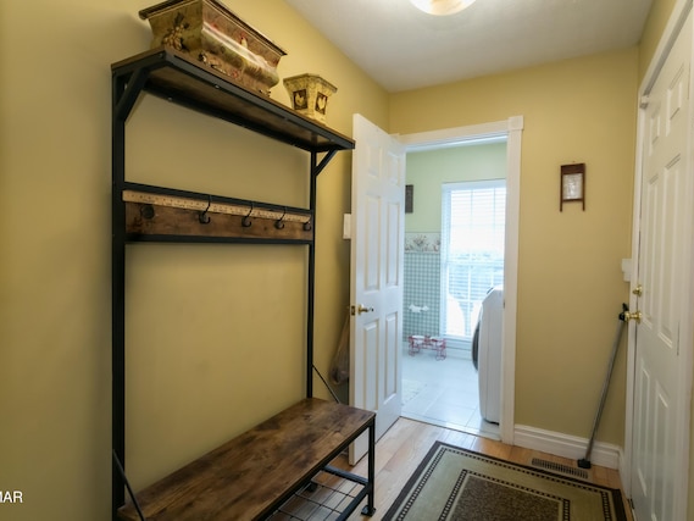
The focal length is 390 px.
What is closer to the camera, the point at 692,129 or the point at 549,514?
the point at 692,129

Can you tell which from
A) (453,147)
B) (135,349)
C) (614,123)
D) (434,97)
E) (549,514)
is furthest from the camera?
(453,147)

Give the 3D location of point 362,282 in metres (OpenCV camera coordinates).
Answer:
(0.10, 0.13, 2.32)

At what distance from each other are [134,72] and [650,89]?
2314 mm

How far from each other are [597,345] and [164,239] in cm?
244

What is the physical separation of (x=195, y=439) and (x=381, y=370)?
52.6 inches

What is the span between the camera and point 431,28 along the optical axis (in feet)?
6.79

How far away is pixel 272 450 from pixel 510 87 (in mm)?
2537

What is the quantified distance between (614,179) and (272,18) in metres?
2.09

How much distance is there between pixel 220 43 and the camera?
1.20m

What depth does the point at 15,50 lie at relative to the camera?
102 centimetres

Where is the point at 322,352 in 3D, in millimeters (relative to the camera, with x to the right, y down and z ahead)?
(-141, 537, 2283)

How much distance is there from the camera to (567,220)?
2384mm

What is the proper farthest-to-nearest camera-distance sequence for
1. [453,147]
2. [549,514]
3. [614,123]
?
1. [453,147]
2. [614,123]
3. [549,514]

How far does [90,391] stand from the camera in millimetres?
1193

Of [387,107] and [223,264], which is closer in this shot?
[223,264]

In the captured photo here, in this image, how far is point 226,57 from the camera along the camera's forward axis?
124 centimetres

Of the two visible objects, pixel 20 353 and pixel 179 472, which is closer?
pixel 20 353

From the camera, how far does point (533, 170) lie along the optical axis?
8.09 ft

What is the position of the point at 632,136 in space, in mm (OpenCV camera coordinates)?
(1653, -720, 2192)

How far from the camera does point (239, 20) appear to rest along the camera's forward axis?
1.22m

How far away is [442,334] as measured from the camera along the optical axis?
15.5 ft

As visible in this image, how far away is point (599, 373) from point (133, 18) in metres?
2.88
